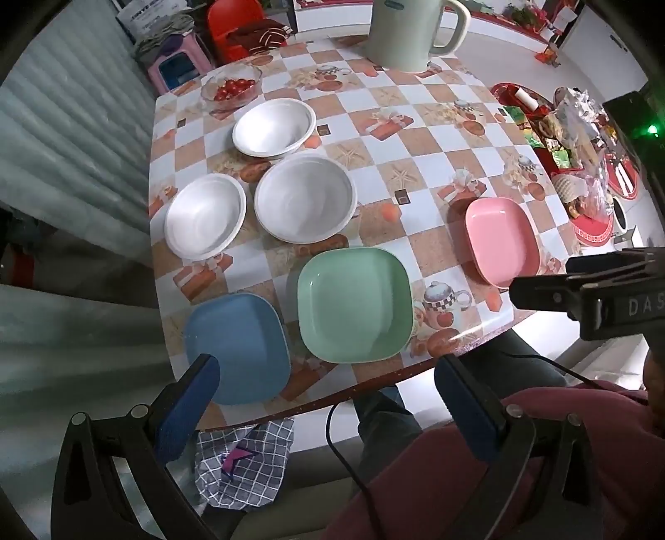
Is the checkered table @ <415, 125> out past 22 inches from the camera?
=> no
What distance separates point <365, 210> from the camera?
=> ~14.0 inches
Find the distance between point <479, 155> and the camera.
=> ~14.8 inches
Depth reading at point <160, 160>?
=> ~15.7 inches
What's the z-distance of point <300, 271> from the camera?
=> ~13.4 inches
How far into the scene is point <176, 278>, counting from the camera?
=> ~13.6 inches
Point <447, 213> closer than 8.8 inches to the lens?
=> no
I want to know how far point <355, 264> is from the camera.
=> ~13.1 inches
